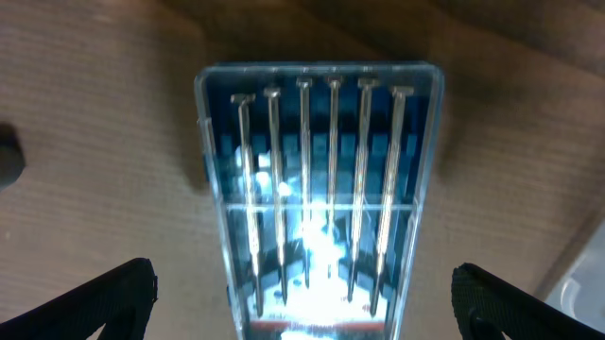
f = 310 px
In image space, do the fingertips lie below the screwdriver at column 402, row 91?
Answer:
Yes.
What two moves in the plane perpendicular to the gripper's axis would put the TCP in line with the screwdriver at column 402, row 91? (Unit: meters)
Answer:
Shift 0.030 m to the right and 0.053 m up.
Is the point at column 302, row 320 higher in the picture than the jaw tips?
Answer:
No.
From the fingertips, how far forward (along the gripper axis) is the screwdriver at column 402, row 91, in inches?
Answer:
0.8 in ahead.
